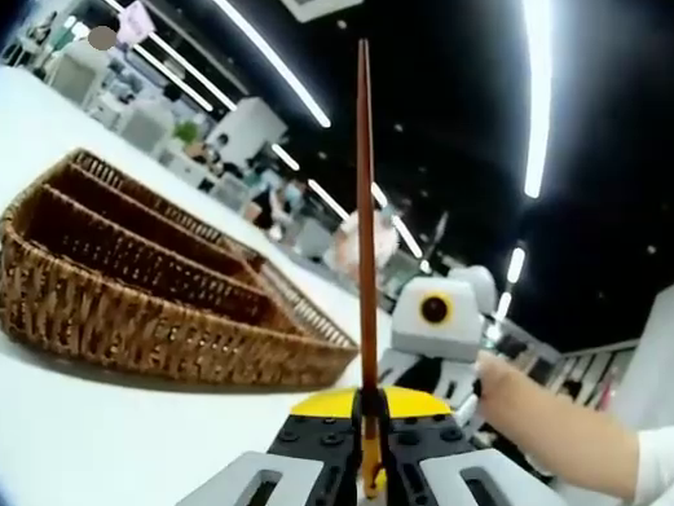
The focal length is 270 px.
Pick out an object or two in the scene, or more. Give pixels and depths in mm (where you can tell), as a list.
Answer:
- white table [73,445]
- wicker basket [137,329]: 108 mm
- thin brown-handled utensil [366,212]

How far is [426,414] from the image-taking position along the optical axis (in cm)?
7.4

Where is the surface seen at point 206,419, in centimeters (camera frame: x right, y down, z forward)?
(-7.8, 9.4, 12.4)

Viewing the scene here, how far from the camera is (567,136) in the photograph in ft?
4.922

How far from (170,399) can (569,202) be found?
123.33 inches

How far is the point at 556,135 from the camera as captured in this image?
1.579 m

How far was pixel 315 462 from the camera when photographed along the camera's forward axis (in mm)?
58

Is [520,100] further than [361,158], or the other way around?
[520,100]

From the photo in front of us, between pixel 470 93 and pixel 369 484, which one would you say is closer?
pixel 369 484

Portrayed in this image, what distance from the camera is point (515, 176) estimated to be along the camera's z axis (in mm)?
2377

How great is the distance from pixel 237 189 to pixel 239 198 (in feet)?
0.316

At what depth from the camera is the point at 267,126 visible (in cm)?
378.6

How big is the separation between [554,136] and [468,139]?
37.72 inches

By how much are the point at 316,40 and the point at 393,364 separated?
313.9cm

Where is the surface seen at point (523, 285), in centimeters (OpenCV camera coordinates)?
(303.2, 48.6, 370.9)

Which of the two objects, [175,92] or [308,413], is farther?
[175,92]

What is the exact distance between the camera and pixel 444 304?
0.641 ft

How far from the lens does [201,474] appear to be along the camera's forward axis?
0.280 feet
